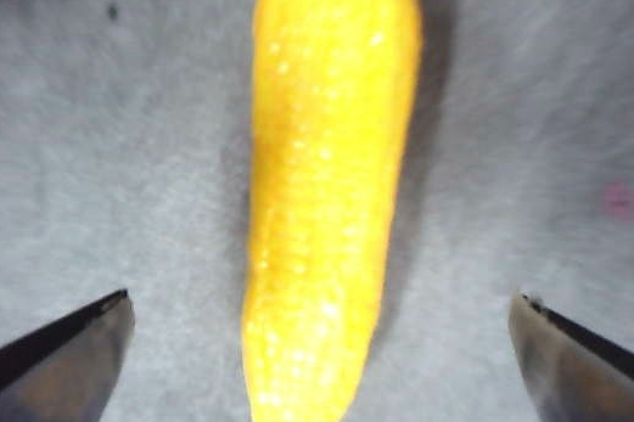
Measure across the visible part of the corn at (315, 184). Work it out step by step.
Actual size ≈ 3.9 cm
Edges: (252, 182), (396, 188)
Size in the image = √((396 - 252)² + (188 - 182)²) = 144 px
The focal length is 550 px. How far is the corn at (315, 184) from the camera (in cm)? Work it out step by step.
Distance = focal length · actual size / size in the image = 550 · 3.9 / 144 = 14.9 cm
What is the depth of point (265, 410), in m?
0.15
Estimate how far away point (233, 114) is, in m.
0.17
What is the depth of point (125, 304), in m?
0.12
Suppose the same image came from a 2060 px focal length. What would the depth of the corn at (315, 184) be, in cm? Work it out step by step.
Distance = focal length · actual size / size in the image = 2060 · 3.9 / 144 = 55.8 cm
